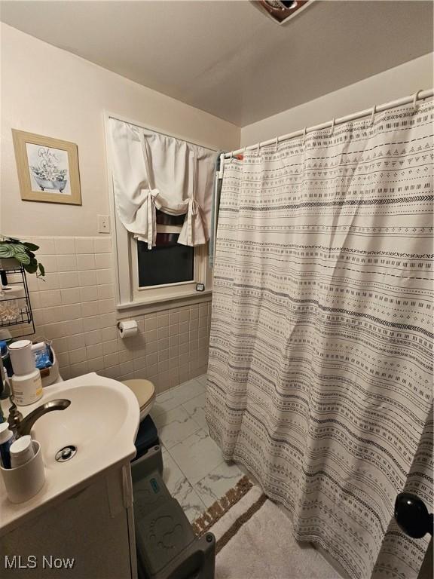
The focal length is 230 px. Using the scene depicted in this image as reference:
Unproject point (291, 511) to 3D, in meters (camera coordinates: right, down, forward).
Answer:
(0.38, 1.14, 1.17)

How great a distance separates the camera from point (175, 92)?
1484 millimetres

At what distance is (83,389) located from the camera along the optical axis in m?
0.92

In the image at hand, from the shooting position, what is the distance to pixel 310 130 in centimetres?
94

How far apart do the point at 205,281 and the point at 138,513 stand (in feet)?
4.86

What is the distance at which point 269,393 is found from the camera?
1205mm

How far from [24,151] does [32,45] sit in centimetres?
49

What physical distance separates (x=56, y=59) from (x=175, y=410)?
2345mm

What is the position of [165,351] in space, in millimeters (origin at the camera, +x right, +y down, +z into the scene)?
(-440, 529, 1930)

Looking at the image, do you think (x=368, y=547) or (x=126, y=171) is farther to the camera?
(x=126, y=171)

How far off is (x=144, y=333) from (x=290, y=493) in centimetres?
132

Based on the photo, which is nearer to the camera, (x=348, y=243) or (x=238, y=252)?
(x=348, y=243)

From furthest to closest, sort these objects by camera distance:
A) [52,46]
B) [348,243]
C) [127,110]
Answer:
1. [127,110]
2. [52,46]
3. [348,243]

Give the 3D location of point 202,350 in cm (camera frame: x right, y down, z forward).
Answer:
(-14, 60, 220)

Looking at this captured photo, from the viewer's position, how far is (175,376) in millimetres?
2074

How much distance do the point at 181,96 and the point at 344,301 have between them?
1.66 meters

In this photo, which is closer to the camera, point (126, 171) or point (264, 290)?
point (264, 290)

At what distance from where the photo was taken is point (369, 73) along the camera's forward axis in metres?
1.25

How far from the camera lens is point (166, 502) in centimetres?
105

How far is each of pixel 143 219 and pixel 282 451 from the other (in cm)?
158

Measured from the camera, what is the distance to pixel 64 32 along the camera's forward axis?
1.06 metres

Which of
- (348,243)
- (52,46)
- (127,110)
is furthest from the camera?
(127,110)

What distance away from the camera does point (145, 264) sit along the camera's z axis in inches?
67.2
